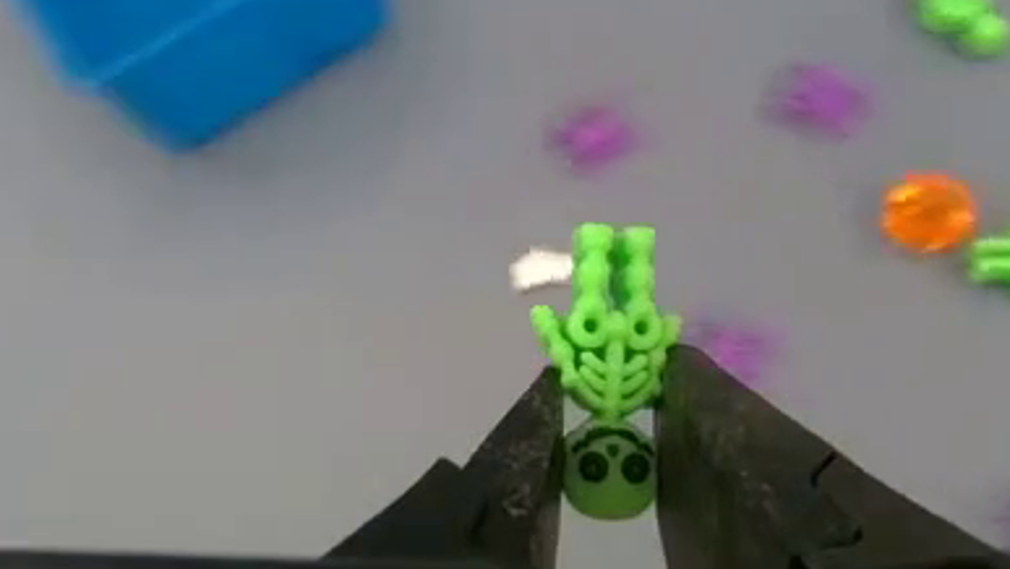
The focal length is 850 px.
If a scanner swept across the photo starting from its right edge, which would it reach first, the purple spider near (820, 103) or the white bone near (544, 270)? Answer in JSON. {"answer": "the purple spider"}
If you crop this photo a little at a time from the top edge, which of the white bone or the purple spider gets cut off first? Answer in JSON. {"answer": "the purple spider"}
If you had to point to where the purple spider is, would you point left or right of centre? Answer in JSON. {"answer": "right"}
If the image is read out row by row starting from the top, is the purple spider reached before the white bone? Answer in JSON. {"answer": "yes"}
